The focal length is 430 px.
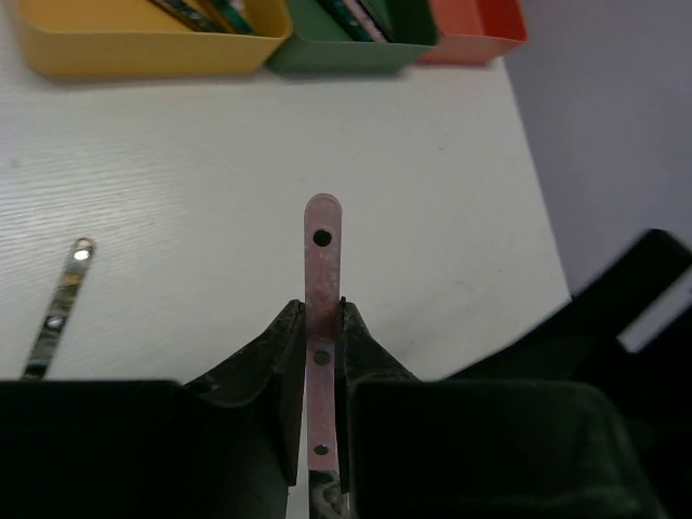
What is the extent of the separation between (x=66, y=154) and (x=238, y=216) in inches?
5.02

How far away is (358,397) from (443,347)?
46.5 centimetres

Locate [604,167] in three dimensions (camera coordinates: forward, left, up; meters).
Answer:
(0.601, -0.382, 0.138)

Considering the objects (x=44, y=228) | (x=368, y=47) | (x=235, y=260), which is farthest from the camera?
(x=368, y=47)

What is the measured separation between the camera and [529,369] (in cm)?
18.2

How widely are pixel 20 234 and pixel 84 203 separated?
4.3 centimetres

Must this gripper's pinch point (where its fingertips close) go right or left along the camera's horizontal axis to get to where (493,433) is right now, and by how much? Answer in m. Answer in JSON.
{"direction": "right", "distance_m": 0.017}

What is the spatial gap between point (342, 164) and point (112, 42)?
218mm

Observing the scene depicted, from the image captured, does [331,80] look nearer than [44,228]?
No

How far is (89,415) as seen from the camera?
0.033 meters

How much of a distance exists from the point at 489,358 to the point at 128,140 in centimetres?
28.6

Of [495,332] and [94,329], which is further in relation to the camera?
[495,332]

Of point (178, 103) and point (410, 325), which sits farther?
point (410, 325)

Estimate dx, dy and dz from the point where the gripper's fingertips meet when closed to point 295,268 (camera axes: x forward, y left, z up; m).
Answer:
(0.231, 0.032, 0.012)

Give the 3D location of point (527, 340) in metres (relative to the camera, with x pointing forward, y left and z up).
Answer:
(0.186, -0.083, -0.034)

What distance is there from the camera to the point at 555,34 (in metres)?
0.600

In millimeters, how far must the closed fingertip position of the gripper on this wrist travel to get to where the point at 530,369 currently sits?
99

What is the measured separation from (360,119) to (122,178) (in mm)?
242

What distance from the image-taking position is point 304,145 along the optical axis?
1.307 ft

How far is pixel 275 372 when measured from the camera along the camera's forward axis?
84 millimetres

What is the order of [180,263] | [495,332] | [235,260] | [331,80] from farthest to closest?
[495,332] > [331,80] > [235,260] > [180,263]

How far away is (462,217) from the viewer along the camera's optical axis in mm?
517

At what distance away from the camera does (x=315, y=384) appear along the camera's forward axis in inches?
5.28

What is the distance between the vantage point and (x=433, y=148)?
0.501 metres

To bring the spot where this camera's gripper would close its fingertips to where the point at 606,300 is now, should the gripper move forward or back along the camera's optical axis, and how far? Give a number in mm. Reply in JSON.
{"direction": "forward", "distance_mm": 29}

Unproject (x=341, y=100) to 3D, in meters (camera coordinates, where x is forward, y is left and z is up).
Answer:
(0.430, -0.003, 0.166)

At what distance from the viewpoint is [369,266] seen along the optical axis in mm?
427
